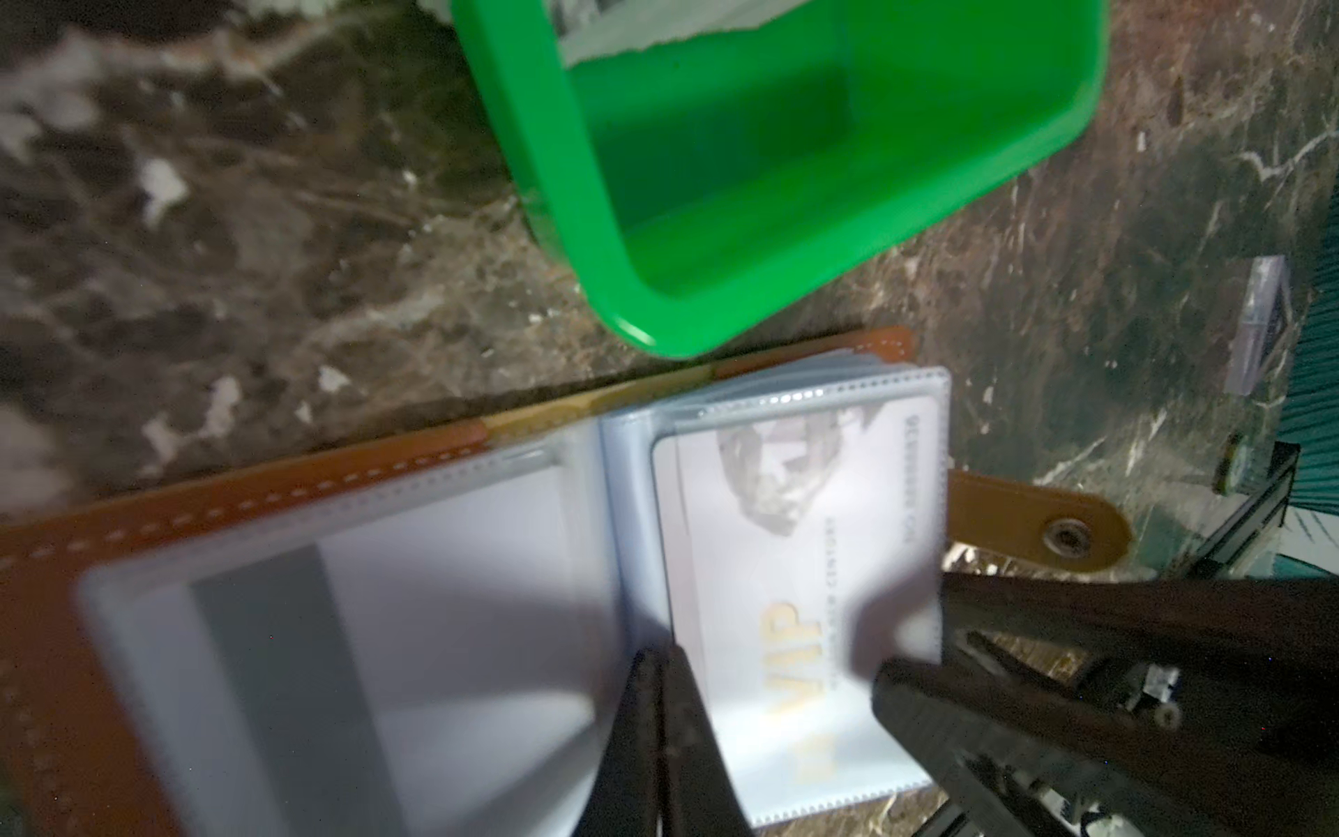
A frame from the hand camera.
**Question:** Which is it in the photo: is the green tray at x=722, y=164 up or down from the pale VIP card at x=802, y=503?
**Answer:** up

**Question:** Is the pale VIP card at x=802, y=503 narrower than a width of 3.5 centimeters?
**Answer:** no

